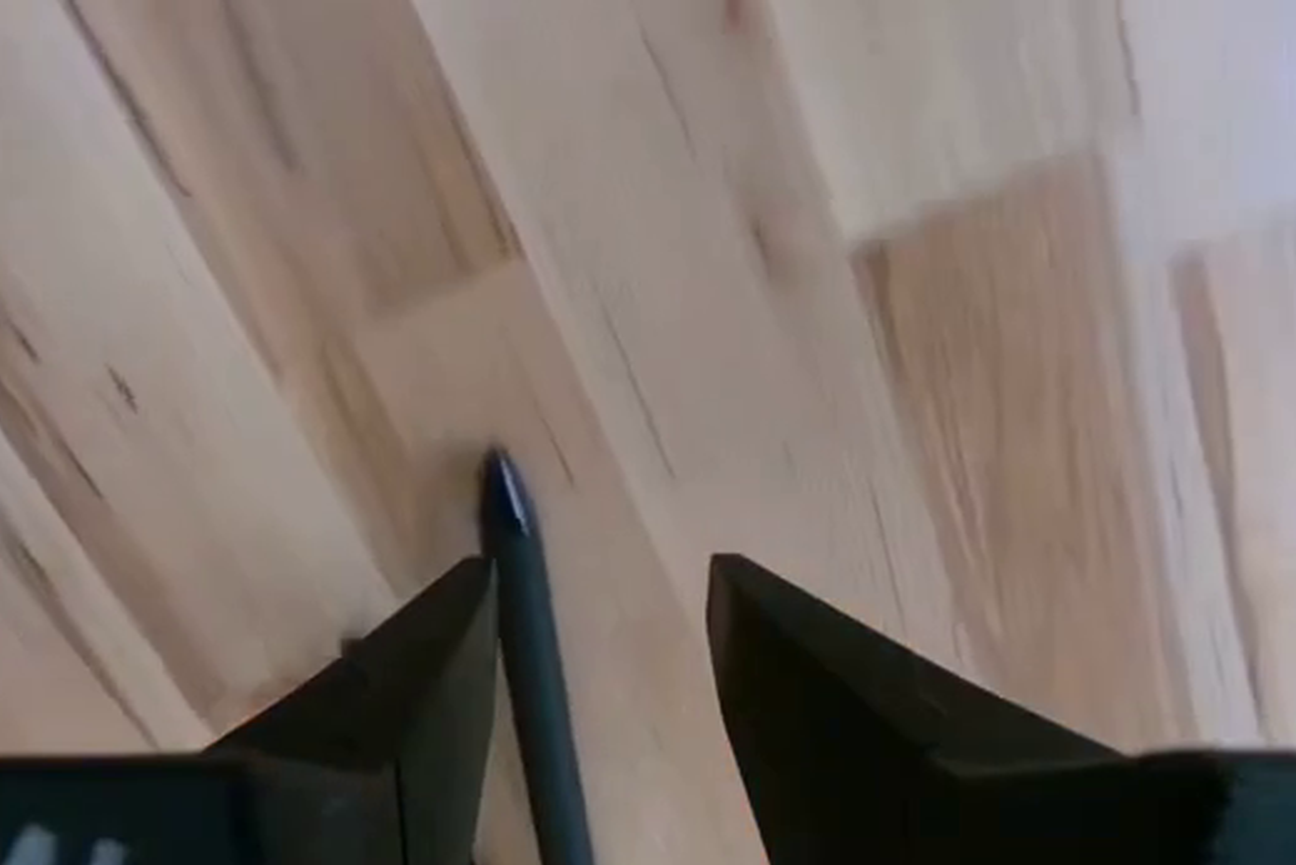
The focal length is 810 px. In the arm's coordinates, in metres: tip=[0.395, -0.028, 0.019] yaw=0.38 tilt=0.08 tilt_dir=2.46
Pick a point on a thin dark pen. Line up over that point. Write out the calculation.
Thin dark pen: at (527, 634)
Spot straight below the gripper: (601, 516)
Error right in the picture ≈ -0.012 m
Error up in the picture ≈ -0.020 m
Picture right, in the arm's axes = (cos(yaw), sin(yaw)) = (cos(0.38), sin(0.38)) = (0.929, 0.371)
Picture up, in the arm's axes = (-sin(yaw), cos(yaw)) = (-0.371, 0.929)
Move = error right × picture right + error up × picture up = -0.012 × (0.929, 0.371) + (-0.020) × (-0.371, 0.929) = (-0.004, -0.023) m
New position = tip + move = (0.395, -0.028) + (-0.004, -0.023) = (0.391, -0.051) m
Length of the move = √((-0.004)² + (-0.023)²) = 0.023 m
Lined up before moving (within 0.02 m)? 0.023 ≥ 0.02, so no
